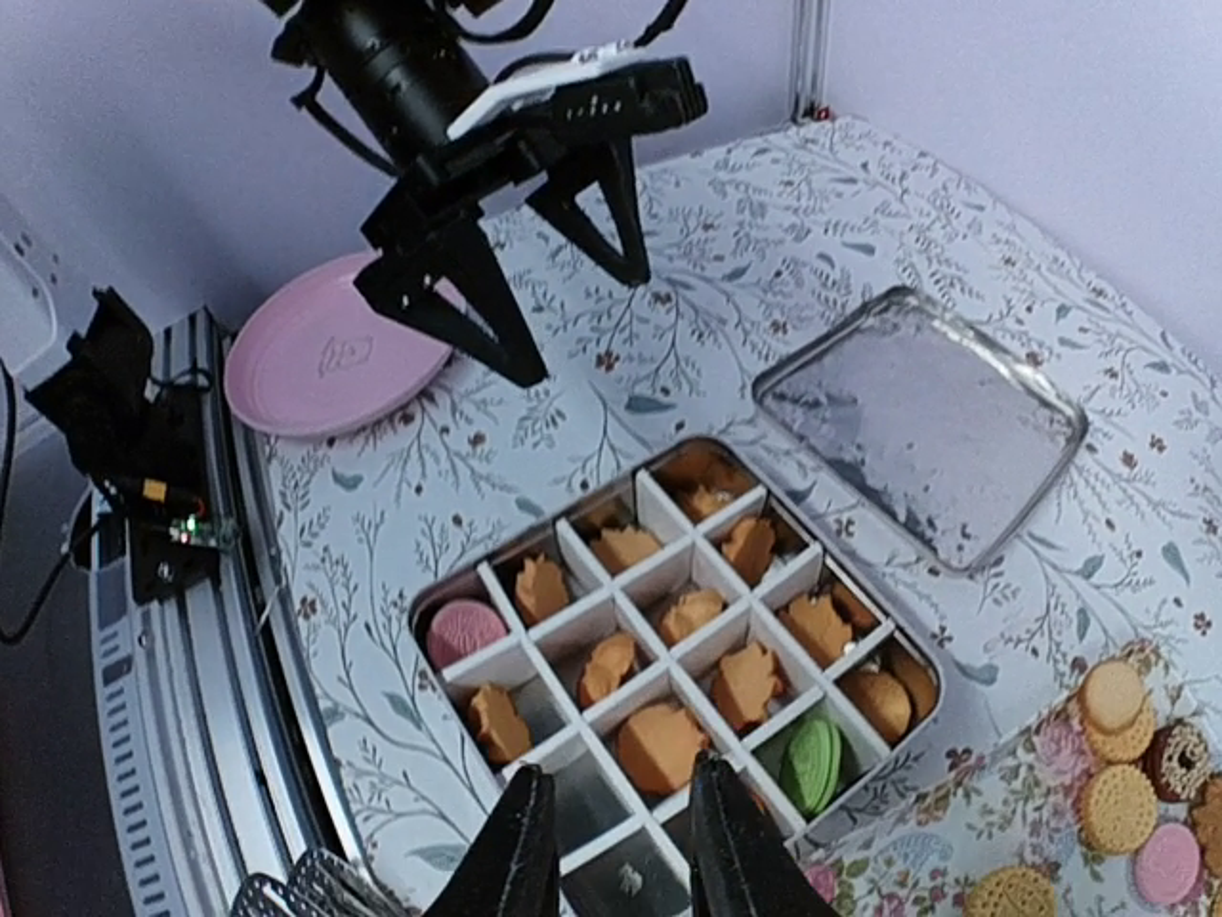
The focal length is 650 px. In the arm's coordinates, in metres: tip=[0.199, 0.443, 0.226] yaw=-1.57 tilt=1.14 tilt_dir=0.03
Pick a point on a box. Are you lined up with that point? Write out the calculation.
Box: pixel (678, 631)
Spot straight below the gripper: (658, 866)
Gap right in the image ≈ 0.015 m
Gap up in the image ≈ 0.102 m
Image right, in the arm's axes = (cos(yaw), sin(yaw)) = (cos(-1.57), sin(-1.57)) = (0.001, -1.000)
Image up, in the arm's axes = (-sin(yaw), cos(yaw)) = (1.000, 0.001)
Move = gap right × image right + gap up × image up = 0.015 × (0.001, -1.000) + 0.102 × (1.000, 0.001) = (0.102, -0.015) m
Target = tip + move = (0.199, 0.443) + (0.102, -0.015) = (0.301, 0.428) m
Length of the move = √(0.102² + (-0.015)²) = 0.103 m
Lined up (within 0.02 m)? 0.103 ≥ 0.02, so no
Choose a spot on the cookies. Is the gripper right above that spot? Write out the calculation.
Cookies: pixel (745, 684)
Spot straight below the gripper: (658, 866)
Gap right in the image ≈ 0.043 m
Gap up in the image ≈ 0.076 m
Image right, in the arm's axes = (cos(yaw), sin(yaw)) = (cos(-1.57), sin(-1.57)) = (0.001, -1.000)
Image up, in the arm's axes = (-sin(yaw), cos(yaw)) = (1.000, 0.001)
Move = gap right × image right + gap up × image up = 0.043 × (0.001, -1.000) + 0.076 × (1.000, 0.001) = (0.076, -0.043) m
Target = tip + move = (0.199, 0.443) + (0.076, -0.043) = (0.275, 0.400) m
Length of the move = √(0.076² + (-0.043)²) = 0.087 m
Lined up (within 0.02 m)? 0.087 ≥ 0.02, so no
